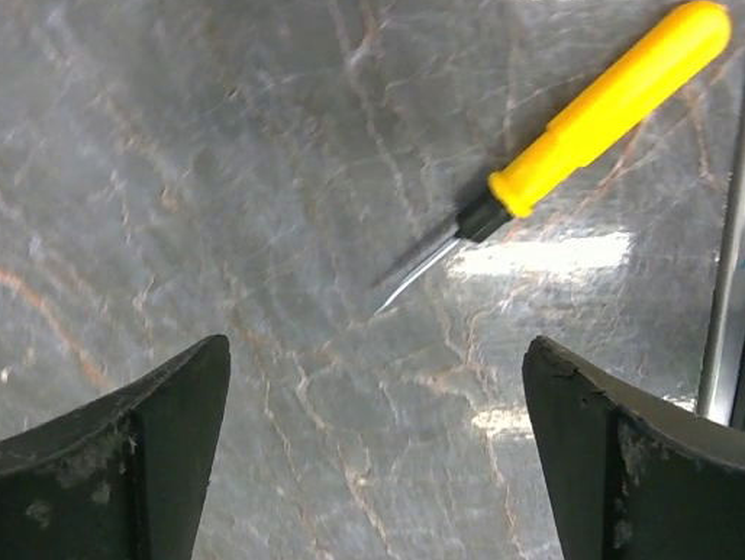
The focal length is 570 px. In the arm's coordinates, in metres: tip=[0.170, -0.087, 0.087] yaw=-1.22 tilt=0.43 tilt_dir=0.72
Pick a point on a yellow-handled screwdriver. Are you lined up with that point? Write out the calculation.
Yellow-handled screwdriver: at (690, 36)
Spot straight below the gripper: (408, 236)
Gap right in the picture ≈ 0.082 m
Gap up in the picture ≈ 0.073 m
Picture right, in the arm's axes = (cos(yaw), sin(yaw)) = (cos(-1.22), sin(-1.22)) = (0.344, -0.939)
Picture up, in the arm's axes = (-sin(yaw), cos(yaw)) = (0.939, 0.344)
Move = gap right × picture right + gap up × picture up = 0.082 × (0.344, -0.939) + 0.073 × (0.939, 0.344) = (0.097, -0.052) m
Target = tip + move = (0.170, -0.087) + (0.097, -0.052) = (0.267, -0.139) m
Length of the move = √(0.097² + (-0.052)²) = 0.110 m
Lined up (within 0.02 m)? 0.110 ≥ 0.02, so no
